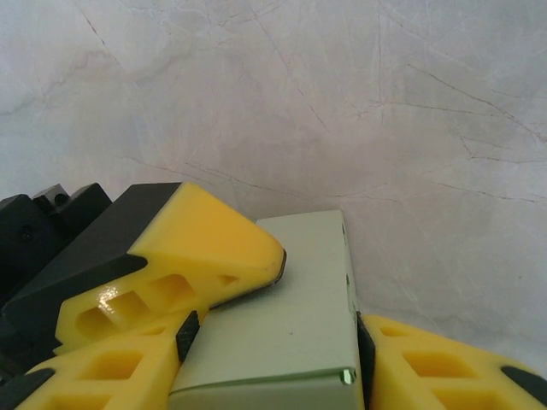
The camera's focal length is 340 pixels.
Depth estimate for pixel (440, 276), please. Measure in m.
0.146 m
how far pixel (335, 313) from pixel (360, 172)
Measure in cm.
8.3 cm
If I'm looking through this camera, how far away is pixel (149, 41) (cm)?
17.4 cm
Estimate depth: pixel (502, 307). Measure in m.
0.139 m
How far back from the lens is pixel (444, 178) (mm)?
134 mm
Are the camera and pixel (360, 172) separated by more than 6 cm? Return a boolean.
True
